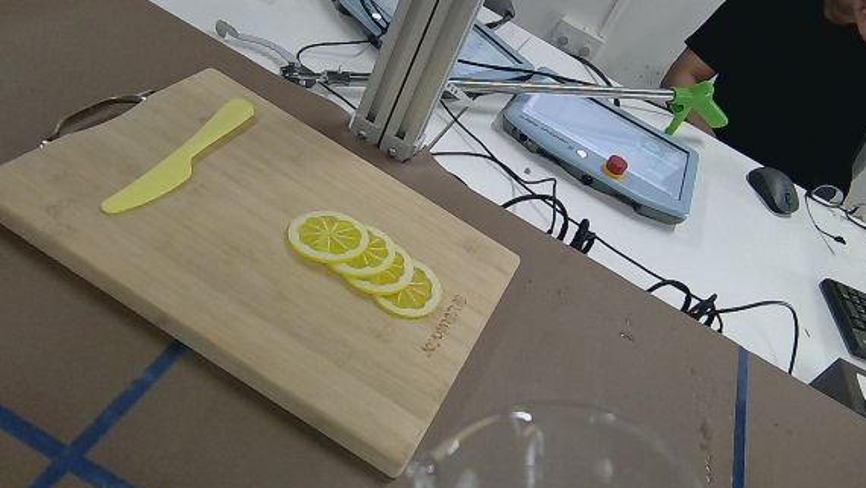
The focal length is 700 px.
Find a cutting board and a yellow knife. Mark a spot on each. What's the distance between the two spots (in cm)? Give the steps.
Cutting board: pixel (201, 260), depth ≈ 47.3 cm
Yellow knife: pixel (173, 169), depth ≈ 51.8 cm
Gap in the image plane ≈ 7.5 cm
Depth gap = 51.8 - 47.3 = 4.5 cm
Distance = √(gap in the image plane² + depth gap²) = √(7.5² + 4.5²) = 8.7 cm
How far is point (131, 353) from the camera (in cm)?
42.4
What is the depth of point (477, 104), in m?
1.034
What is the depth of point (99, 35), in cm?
62.9
